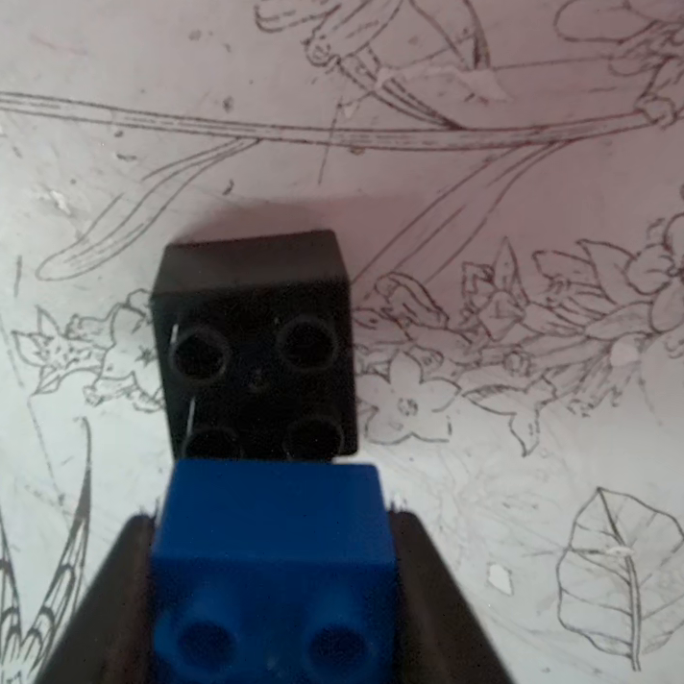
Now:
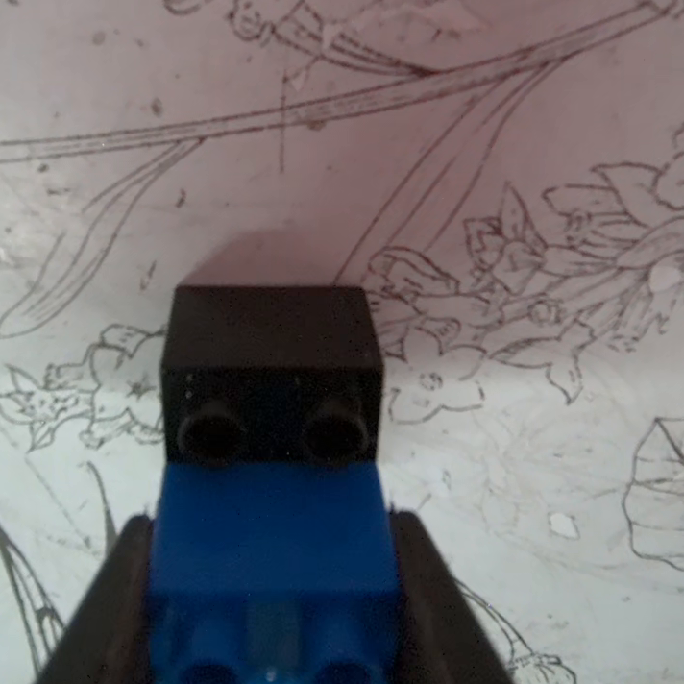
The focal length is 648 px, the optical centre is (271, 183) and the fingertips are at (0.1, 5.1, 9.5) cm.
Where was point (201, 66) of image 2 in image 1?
[273, 78]
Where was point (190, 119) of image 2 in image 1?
[253, 121]
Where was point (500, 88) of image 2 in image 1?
[513, 154]
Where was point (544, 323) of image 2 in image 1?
[515, 373]
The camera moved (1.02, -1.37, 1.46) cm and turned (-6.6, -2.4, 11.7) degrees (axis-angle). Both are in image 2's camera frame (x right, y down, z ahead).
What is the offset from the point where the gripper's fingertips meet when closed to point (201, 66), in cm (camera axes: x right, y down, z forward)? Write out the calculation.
Match in image 1: (273, 78)
Lens distortion: small
Corrected for the turn = (273, 78) rotated by (6.6, 2.4, -11.7) degrees = (271, -1)
Shift in x = 271 - 201 = 70 px
Pixels from centre = 271 - 271 = 0 px
Depth = (focal length × move right - pixels from centre × move ahead) / shift = (648 × 1.02 - 0 × 1.46) / 70 = (660.96 - 0) / 70 = 660.96 / 70 = 9.4 cm
Right of the camera = (x - centre x) × depth / focal length = (201 - 271) × 9.4 / 648 = -1.0 cm
Down from the camera = (y - centre y) × depth / focal length = (66 - 183) × 9.4 / 648 = -1.7 cm
From the fingertips = (right, down, depth) - fingertips = (-1.0, -1.7, 9.4) - (0.1, 5.1, 9.5) = (-1.1, -6.8, -0.1) cm
Would closing now pinch that exact spot? no
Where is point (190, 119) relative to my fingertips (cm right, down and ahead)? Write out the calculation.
Match in image 1: (253, 121)
Lens distortion: small
Corrected for the turn = (253, 121) rotated by (6.6, 2.4, -11.7) degrees = (260, 47)
Shift in y = 47 - 119 = -72 px
Pixels from centre = 47 - 183 = -136 px
Depth = (focal length × move down - pixels from centre × move ahead) / shift = (648 × (-1.37) - (-136) × 1.46) / (-72) = (-887.76 - (-198.56)) / (-72) = -689.2 / (-72) = 9.6 cm
Right of the camera = (x - centre x) × depth / focal length = (190 - 271) × 9.6 / 648 = -1.2 cm
Down from the camera = (y - centre y) × depth / focal length = (119 - 183) × 9.6 / 648 = -0.9 cm
From the fingertips = (right, down, depth) - fingertips = (-1.2, -0.9, 9.6) - (0.1, 5.1, 9.5) = (-1.3, -6.0, 0.1) cm
Would closing now pinch that exact spot? no
